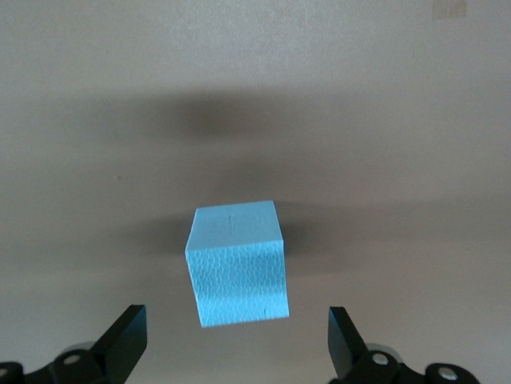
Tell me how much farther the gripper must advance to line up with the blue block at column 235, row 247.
roughly 24 millimetres
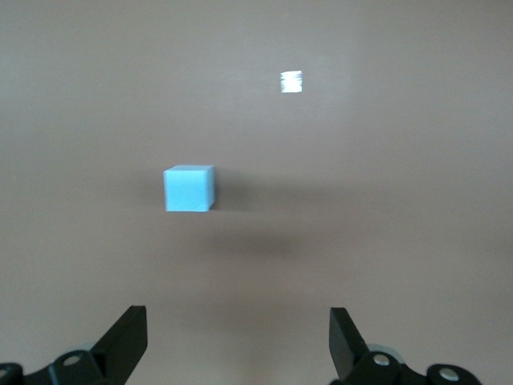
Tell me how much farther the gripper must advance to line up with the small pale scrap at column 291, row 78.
roughly 318 millimetres
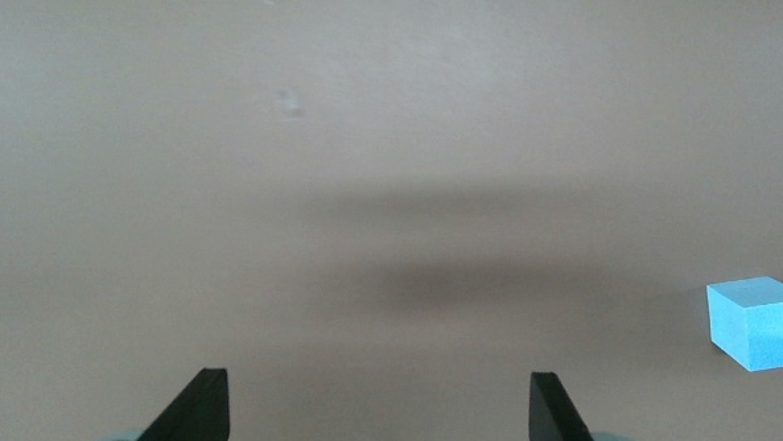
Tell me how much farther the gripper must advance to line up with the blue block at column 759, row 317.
roughly 274 millimetres
